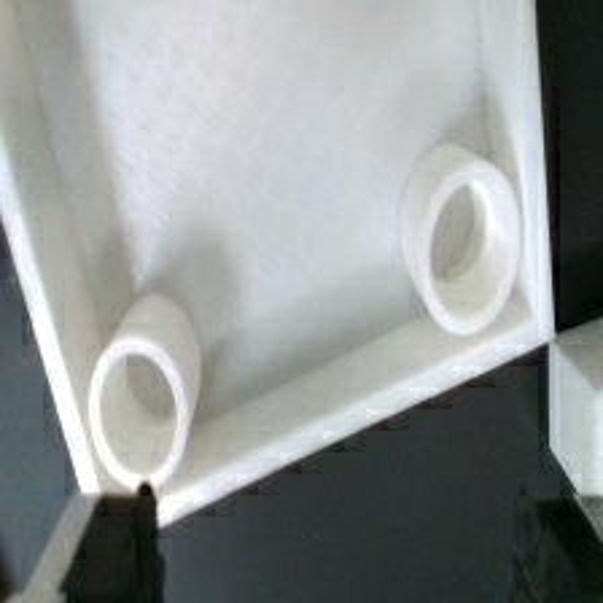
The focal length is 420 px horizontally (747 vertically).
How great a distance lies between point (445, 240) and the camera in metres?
0.163

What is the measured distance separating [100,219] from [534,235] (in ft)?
0.497

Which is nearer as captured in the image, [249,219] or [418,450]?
[249,219]

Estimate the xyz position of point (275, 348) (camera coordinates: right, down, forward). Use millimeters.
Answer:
(-12, 12, 170)

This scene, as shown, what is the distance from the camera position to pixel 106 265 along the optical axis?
162 millimetres

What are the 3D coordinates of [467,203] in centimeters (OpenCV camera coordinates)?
(6.1, -2.0, 16.0)

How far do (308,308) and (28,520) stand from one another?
0.435 ft

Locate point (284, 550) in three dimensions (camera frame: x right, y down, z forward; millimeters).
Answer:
(-10, 64, 191)

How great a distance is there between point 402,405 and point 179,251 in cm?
8.8

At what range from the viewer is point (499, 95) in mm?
146

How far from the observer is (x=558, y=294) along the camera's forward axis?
173mm

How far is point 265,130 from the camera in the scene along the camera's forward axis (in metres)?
0.154

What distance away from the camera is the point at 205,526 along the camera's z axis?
18.7 cm

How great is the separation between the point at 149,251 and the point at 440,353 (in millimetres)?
109

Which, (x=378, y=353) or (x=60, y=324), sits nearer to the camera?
(x=60, y=324)

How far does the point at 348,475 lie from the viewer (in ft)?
0.609

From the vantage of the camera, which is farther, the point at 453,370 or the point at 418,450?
the point at 418,450

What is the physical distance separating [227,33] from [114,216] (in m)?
0.057

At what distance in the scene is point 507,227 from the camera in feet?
0.452

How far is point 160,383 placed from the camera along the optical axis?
170mm
